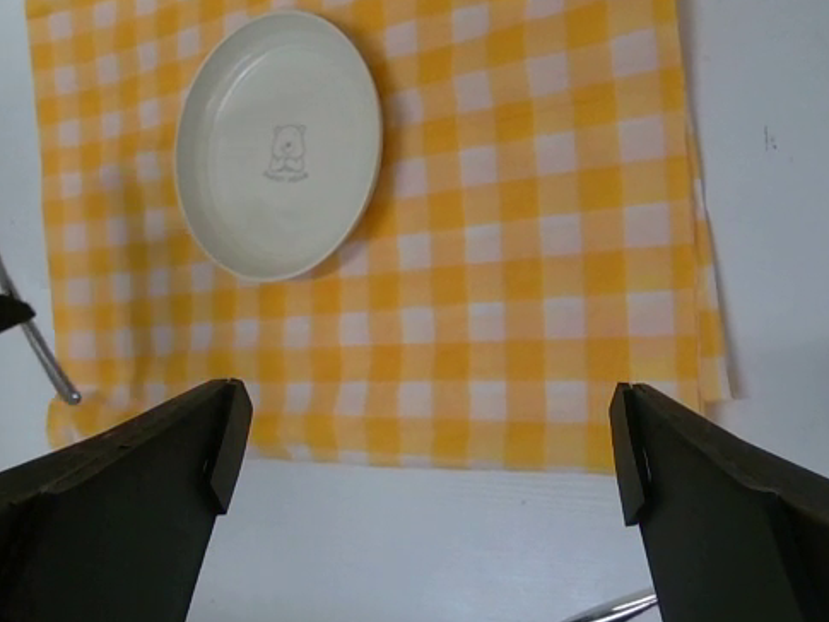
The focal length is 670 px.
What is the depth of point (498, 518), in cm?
43.6
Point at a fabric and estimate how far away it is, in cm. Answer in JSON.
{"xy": [523, 272], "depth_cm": 41.9}
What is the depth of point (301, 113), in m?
0.500
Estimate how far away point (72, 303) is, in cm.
62.1
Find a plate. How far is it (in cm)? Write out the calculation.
Position in the image: (279, 120)
Edges: (278, 12), (278, 279)
Size in pixels = 279 - 12 = 267 px
Actual size ≈ 19.7 cm
Depth = focal length × actual size / size in pixels = 670 × 19.7 / 267 = 49.4 cm
